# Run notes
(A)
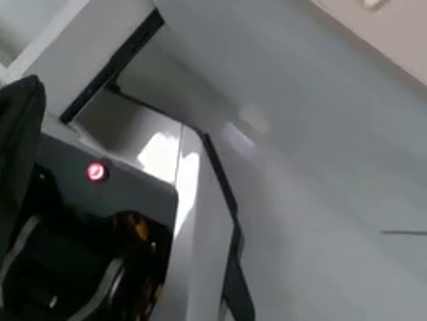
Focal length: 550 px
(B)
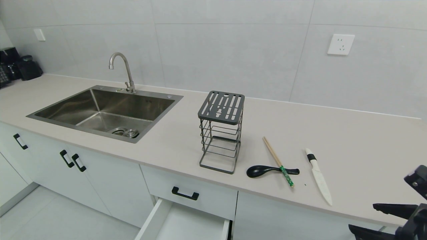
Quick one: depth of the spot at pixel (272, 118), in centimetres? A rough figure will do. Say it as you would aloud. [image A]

seventy-three centimetres

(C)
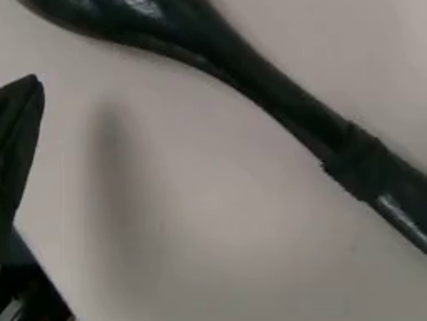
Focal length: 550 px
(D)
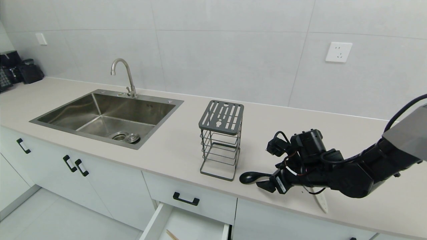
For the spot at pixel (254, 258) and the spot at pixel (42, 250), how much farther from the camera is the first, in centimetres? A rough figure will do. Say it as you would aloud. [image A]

fourteen centimetres

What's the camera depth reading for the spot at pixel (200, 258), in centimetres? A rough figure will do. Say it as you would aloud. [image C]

seventeen centimetres

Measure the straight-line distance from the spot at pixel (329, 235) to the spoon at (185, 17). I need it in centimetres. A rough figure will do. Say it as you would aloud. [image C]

eight centimetres

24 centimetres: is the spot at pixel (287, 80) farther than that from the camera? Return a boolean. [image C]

false

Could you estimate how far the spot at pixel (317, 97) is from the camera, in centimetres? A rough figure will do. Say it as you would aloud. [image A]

forty-four centimetres

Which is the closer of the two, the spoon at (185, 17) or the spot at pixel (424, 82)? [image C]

the spoon at (185, 17)

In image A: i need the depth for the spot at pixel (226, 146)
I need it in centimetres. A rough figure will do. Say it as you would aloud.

ninety-eight centimetres

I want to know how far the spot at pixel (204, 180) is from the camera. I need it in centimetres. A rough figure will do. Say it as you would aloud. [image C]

sixteen centimetres

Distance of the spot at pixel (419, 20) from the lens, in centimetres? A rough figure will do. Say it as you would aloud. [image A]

twenty-four centimetres

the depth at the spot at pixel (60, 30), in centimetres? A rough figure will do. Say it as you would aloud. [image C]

sixteen centimetres

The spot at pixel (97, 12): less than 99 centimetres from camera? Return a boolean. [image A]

true

